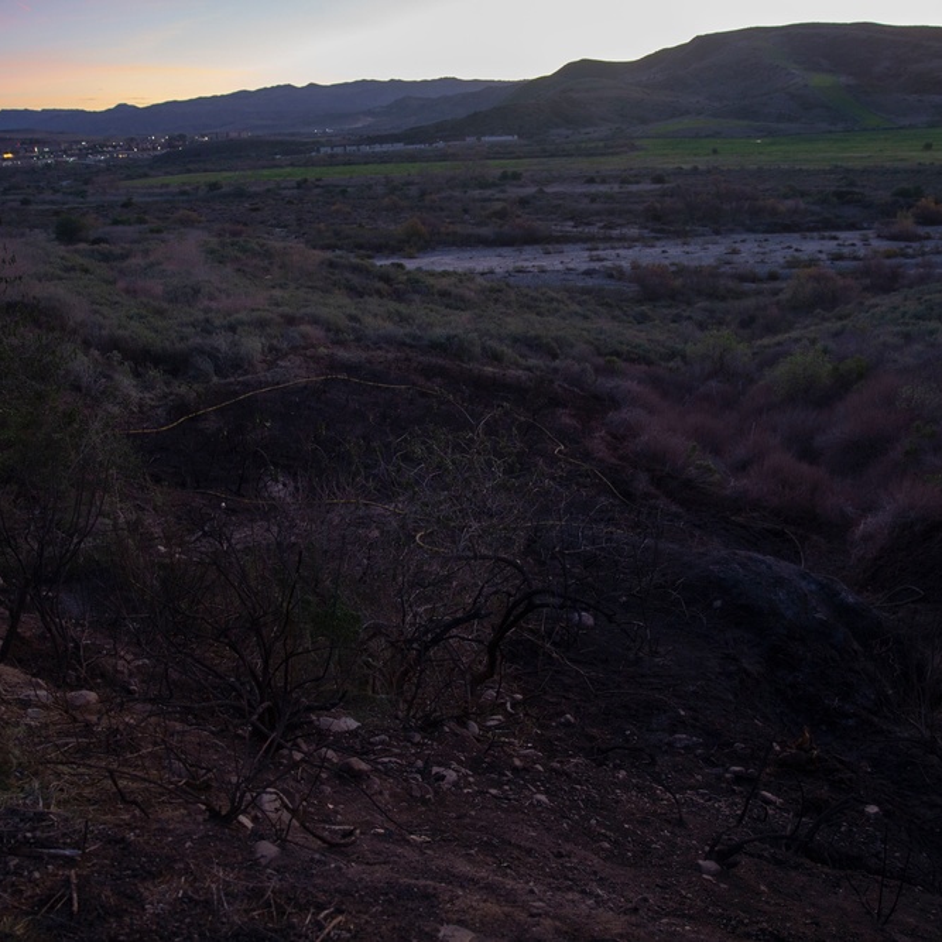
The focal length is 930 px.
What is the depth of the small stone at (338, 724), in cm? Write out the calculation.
Opposite edges: (315, 726), (360, 722)
Physical size ≈ 21.7 cm
Apparent size = √((360 - 315)² + (726 - 722)²) = 45 px
Depth = focal length · physical size / apparent size = 930 · 21.7 / 45 = 448.5 cm
